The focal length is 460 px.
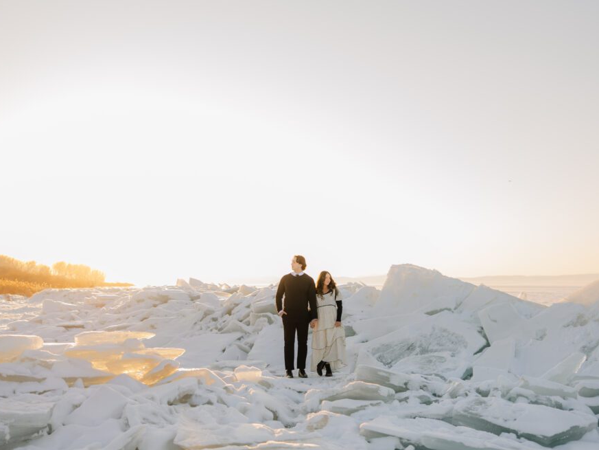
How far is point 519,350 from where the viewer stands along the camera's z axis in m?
5.47

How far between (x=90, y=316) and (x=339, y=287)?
5471 mm

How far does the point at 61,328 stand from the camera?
350 inches

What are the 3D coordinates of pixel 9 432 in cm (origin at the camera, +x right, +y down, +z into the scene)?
(-179, 128, 282)

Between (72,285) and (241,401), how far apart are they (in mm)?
19643

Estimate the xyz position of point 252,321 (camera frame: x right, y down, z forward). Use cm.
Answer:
(-83, 170, 798)

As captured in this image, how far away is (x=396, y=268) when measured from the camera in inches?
297

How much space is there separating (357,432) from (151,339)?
5.41 metres

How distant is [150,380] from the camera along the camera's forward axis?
3996 mm

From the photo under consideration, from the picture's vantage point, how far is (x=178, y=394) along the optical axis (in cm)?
368

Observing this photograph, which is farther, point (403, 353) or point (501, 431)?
point (403, 353)

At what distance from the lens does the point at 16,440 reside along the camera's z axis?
9.39 ft

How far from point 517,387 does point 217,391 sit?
103 inches

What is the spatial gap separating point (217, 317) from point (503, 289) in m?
21.5

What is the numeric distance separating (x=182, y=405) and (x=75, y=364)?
105 centimetres

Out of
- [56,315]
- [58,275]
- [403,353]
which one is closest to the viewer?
[403,353]

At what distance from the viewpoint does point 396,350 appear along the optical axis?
5985 mm

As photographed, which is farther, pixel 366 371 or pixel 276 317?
pixel 276 317

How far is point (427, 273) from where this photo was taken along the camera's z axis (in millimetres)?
7488

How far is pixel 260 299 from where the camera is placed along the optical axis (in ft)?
28.5

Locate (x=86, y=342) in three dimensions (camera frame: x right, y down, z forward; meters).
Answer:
(-2.04, 1.13, 4.39)

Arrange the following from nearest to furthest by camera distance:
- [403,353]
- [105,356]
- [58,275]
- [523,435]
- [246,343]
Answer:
[523,435], [105,356], [403,353], [246,343], [58,275]

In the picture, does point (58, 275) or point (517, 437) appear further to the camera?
point (58, 275)
